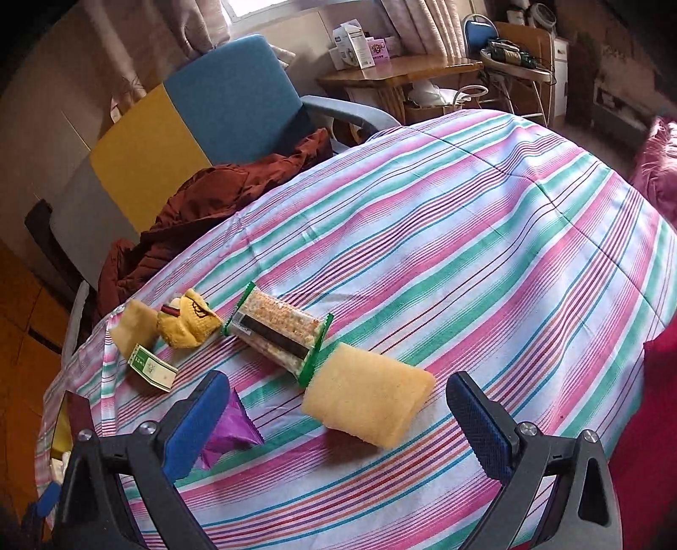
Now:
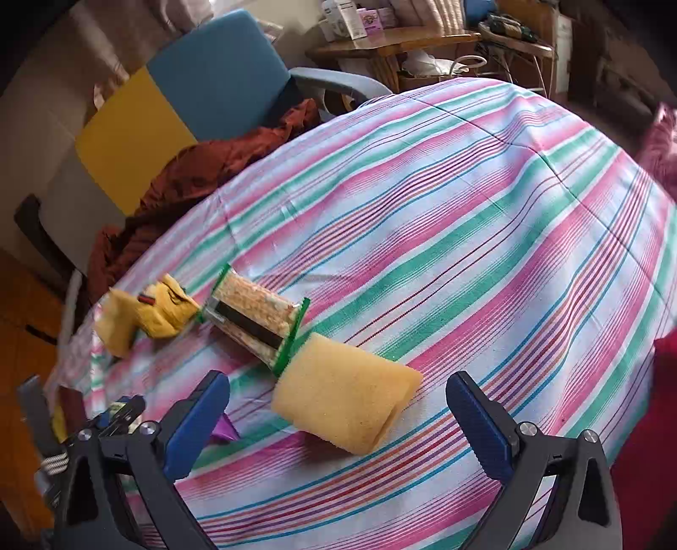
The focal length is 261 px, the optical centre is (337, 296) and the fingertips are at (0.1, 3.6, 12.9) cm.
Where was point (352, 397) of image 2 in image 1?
[377, 396]
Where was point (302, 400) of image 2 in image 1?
[331, 400]
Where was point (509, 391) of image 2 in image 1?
[510, 393]
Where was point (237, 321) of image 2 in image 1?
[263, 334]
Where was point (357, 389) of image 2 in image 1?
[380, 390]
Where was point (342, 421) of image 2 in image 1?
[369, 417]
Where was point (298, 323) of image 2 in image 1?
[323, 336]
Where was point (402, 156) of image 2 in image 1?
[412, 187]
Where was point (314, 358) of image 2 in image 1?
[341, 363]
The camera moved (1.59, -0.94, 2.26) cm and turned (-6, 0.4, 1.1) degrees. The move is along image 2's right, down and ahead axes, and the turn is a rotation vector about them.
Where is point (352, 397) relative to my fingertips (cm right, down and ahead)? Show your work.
Same point in image 1: (377, 396)
Lens distortion: small
With the camera's turn undone = (377, 396) rotated by (6, -0.4, -1.1) degrees = (375, 365)
Shift in y = 365 − 397 = -32 px
Pixels from centre = 365 − 296 = 69 px
Depth = (focal length × move down − pixels from centre × move ahead) ÷ shift = (261 × (-0.94) − 69 × 2.26) ÷ (-32) = (-245.34 − 155.94) ÷ (-32) = -401.28 ÷ (-32) = 12.5 cm
Right of the camera ≈ 0.8 cm
Down from the camera ≈ 5.1 cm
From the fingertips = (right, down, depth) − fingertips = (0.8, 5.1, 12.5) − (0.1, 3.6, 12.9) = (0.7, 1.5, -0.4) cm
Is that point where the fingertips would close? maybe
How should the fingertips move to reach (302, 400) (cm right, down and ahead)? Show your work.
Same point in image 1: (331, 400)
Lens distortion: small
With the camera's turn undone = (331, 400) rotated by (6, -0.4, -1.1) degrees = (331, 370)
Shift in y = 370 − 400 = -30 px
Pixels from centre = 370 − 296 = 74 px
Depth = (focal length × move down − pixels from centre × move ahead) ÷ shift = (261 × (-0.94) − 74 × 2.26) ÷ (-30) = (-245.34 − 167.24) ÷ (-30) = -412.58 ÷ (-30) = 13.8 cm
Right of the camera ≈ -2.0 cm
Down from the camera ≈ 5.8 cm
From the fingertips = (right, down, depth) − fingertips = (-2.0, 5.8, 13.8) − (0.1, 3.6, 12.9) = (-2.1, 2.2, 0.9) cm
Is that point where the fingertips would close? no
